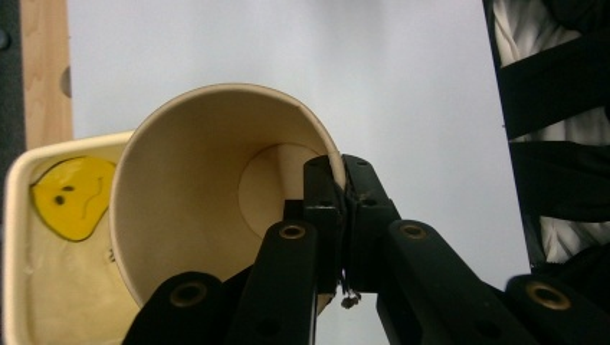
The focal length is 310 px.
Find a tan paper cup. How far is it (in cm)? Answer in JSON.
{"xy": [194, 194], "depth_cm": 14.7}
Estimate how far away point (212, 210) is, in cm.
16.3
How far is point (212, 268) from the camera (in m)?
0.139
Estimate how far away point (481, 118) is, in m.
0.316
